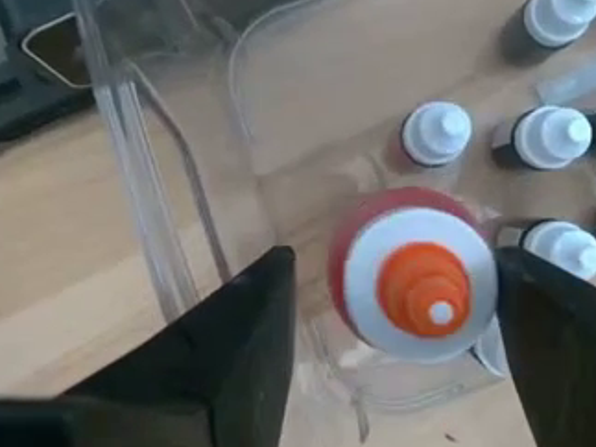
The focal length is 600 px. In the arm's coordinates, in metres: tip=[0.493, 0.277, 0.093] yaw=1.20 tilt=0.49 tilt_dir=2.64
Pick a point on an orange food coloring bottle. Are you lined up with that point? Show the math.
Orange food coloring bottle: pixel (416, 285)
Going straight down, the gripper lands at: (384, 278)
Gap right in the image ~ 0.003 m
Gap up in the image ~ -0.001 m
Image right, in the arm's axes = (cos(yaw), sin(yaw)) = (cos(1.20), sin(1.20)) = (0.362, 0.932)
Image up, in the arm's axes = (-sin(yaw), cos(yaw)) = (-0.932, 0.362)
Move = gap right * image right + gap up * image up = 0.003 * (0.362, 0.932) + (-0.001) * (-0.932, 0.362) = (0.002, 0.002) m
Goal = tip + move = (0.493, 0.277) + (0.002, 0.002) = (0.495, 0.279) m
Length of the move = sqrt(0.002**2 + 0.002**2) = 0.003 m
Lined up (within 0.02 m)? 0.003 < 0.02, so yes
